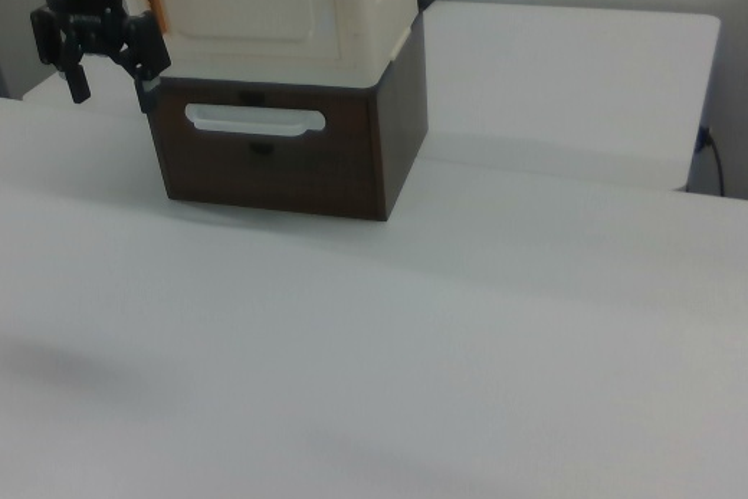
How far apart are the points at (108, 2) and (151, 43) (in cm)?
5.6
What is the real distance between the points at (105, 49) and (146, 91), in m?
0.057
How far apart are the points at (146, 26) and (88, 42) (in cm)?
7.4
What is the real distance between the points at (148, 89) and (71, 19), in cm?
10.4
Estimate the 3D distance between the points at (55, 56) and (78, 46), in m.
0.046
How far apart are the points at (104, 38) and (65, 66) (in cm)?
7.8
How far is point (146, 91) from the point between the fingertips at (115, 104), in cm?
5.8
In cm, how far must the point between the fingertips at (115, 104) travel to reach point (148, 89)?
6.2
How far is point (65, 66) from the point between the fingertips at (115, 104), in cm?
6.4
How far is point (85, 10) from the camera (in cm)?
83.0
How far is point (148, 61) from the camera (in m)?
0.849
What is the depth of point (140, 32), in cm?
83.5
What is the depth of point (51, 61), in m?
0.918
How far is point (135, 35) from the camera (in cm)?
83.9
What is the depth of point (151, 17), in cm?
84.7
